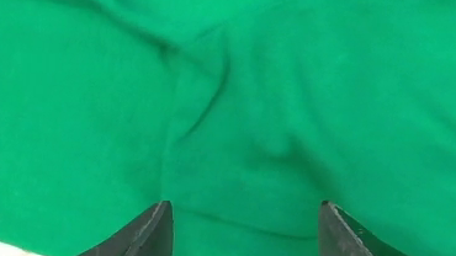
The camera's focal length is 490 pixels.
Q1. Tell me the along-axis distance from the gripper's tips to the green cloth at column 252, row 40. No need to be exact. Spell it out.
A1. One hundred millimetres

